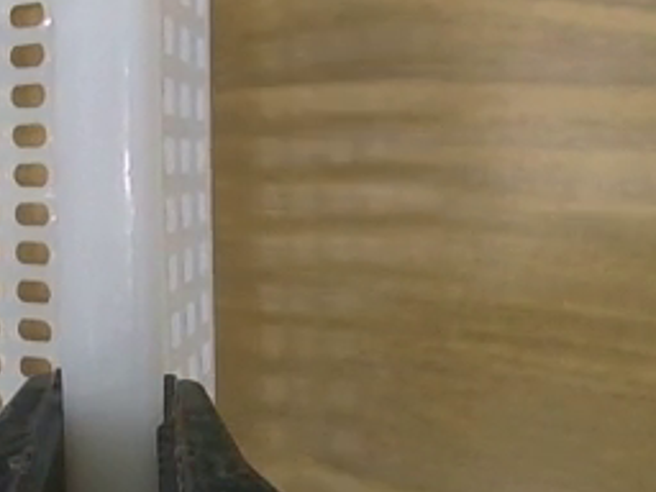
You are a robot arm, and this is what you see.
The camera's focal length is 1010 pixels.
The estimated depth of point (395,198) from the camera is 8.4 inches.
Point (303,462) and point (644,19) are 4.5 inches apart.
Point (334,131) sits 8.6 inches from the camera.
Seen from the camera, point (644,19) lies at a depth of 7.7 inches.
